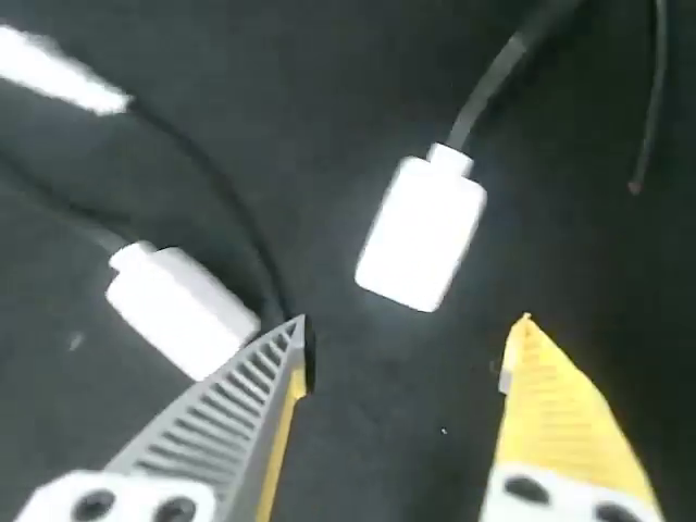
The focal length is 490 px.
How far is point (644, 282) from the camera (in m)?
0.185
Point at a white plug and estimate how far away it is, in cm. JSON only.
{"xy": [163, 293], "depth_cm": 17.3}
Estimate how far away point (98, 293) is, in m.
0.201
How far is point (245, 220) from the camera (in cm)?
19.1
